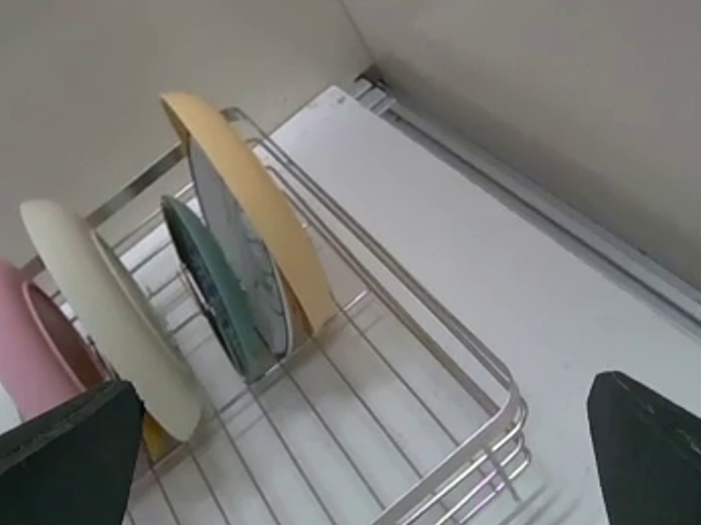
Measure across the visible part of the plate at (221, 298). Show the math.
Real span ≈ 14.5 cm
Opposite edges: (173, 199), (260, 375)
Span in the image = sqrt((260 - 173)^2 + (375 - 199)^2) = 196 px
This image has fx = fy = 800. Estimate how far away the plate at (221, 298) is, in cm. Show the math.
Depth = focal length * real span / span in the image = 800 * 14.5 / 196 = 59.2 cm
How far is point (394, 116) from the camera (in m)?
0.789
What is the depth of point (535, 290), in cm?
56.7
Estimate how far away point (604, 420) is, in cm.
14.1
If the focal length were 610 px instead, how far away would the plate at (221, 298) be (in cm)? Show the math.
Depth = focal length * real span / span in the image = 610 * 14.5 / 196 = 45.1 cm
